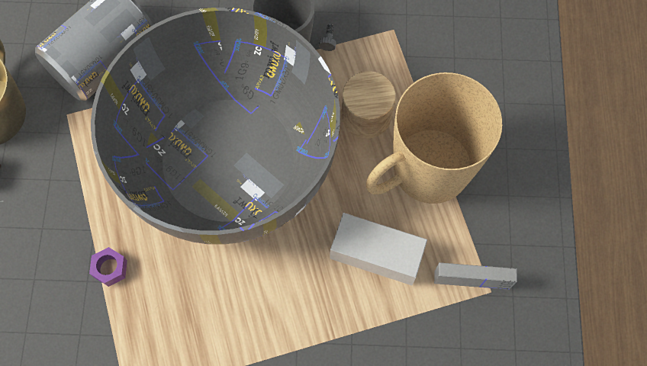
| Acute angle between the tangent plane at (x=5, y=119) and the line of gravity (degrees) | 4° |
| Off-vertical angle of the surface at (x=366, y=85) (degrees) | 90° |
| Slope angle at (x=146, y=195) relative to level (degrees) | 58° |
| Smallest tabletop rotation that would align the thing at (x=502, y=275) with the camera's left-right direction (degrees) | 4° |
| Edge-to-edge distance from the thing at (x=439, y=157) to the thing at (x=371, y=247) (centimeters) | 2.6 centimetres |
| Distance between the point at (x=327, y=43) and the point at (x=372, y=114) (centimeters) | 11.7 centimetres |
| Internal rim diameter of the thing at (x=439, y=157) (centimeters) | 9.6 centimetres |
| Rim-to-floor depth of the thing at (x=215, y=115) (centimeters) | 11.1 centimetres |
